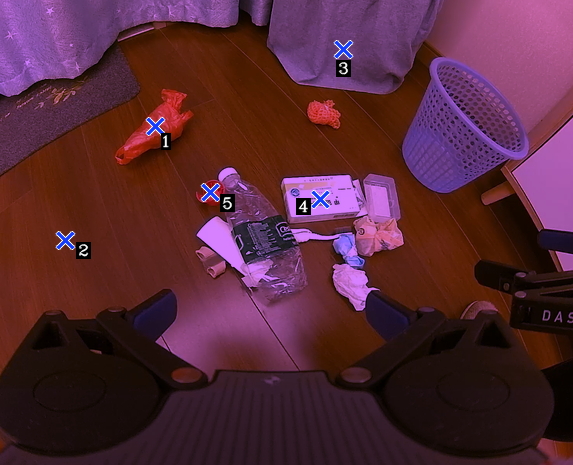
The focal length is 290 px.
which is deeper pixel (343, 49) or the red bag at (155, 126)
pixel (343, 49)
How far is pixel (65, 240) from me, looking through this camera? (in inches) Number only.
15.0
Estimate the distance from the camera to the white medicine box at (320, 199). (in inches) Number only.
18.4
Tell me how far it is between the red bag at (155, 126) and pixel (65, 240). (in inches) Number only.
10.0
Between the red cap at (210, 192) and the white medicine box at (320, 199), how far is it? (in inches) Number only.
7.0
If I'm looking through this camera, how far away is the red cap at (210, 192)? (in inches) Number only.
17.6
